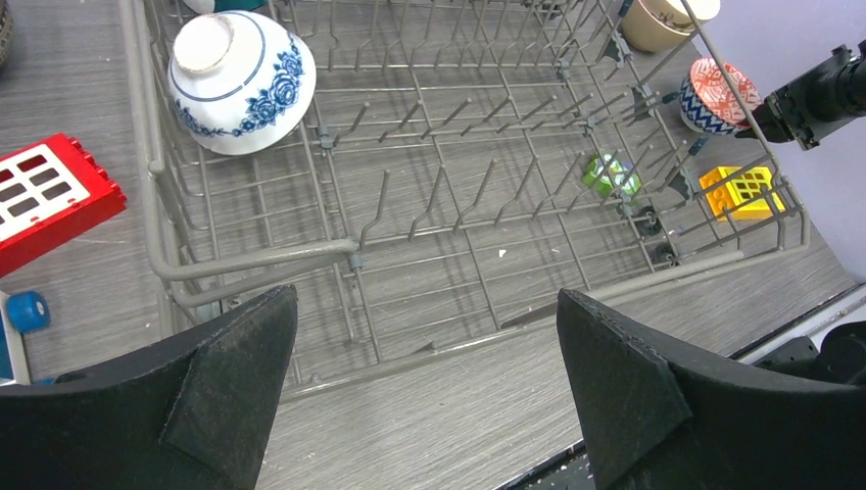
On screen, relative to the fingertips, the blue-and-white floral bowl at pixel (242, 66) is higher.
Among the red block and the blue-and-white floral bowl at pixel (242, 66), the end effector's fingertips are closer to the blue-and-white floral bowl.
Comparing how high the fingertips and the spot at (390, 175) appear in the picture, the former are lower.
